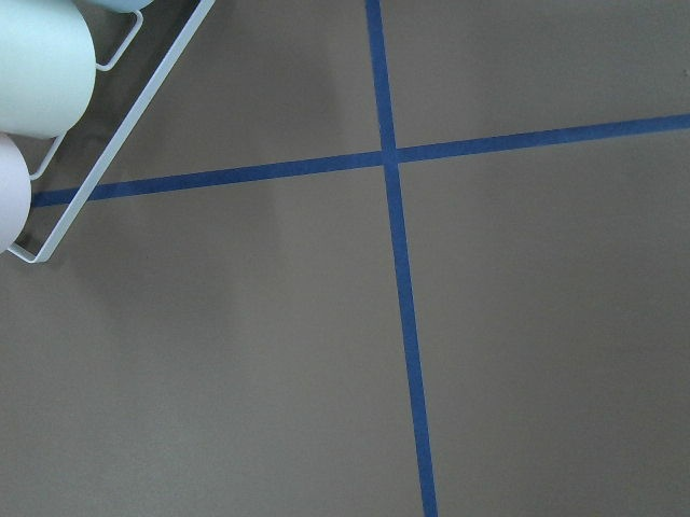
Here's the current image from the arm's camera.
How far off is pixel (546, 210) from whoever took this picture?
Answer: 34.3 centimeters or so.
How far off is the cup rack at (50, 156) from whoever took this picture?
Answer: Estimated at 33.4 centimeters.
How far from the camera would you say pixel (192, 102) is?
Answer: It's about 33.8 centimeters away.
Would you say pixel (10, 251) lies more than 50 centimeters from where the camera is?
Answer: Nope
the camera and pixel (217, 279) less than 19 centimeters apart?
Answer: Nope
